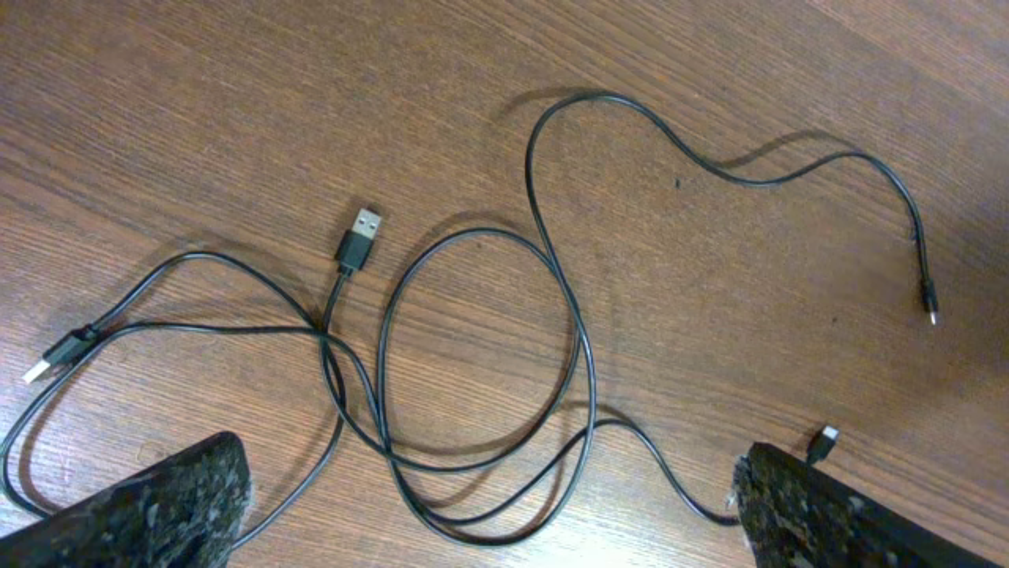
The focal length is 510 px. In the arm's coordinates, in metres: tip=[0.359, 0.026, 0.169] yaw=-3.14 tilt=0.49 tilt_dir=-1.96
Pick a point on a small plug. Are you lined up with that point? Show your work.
Small plug: pixel (71, 347)
Spot straight below the gripper: (436, 346)
Offset right in the picture ≈ -0.169 m
Offset up in the picture ≈ 0.002 m
Picture right, in the arm's axes = (cos(yaw), sin(yaw)) = (cos(-3.14), sin(-3.14)) = (-1.000, -0.002)
Picture up, in the arm's axes = (-sin(yaw), cos(yaw)) = (0.002, -1.000)
Move = offset right * picture right + offset up * picture up = -0.169 * (-1.000, -0.002) + 0.002 * (0.002, -1.000) = (0.169, -0.002) m
Target = tip + move = (0.359, 0.026) + (0.169, -0.002) = (0.528, 0.024) m
Distance to move = sqrt(0.169^2 + (-0.002)^2) = 0.169 m
Lined up (within 0.02 m)? 0.169 >= 0.02, so no
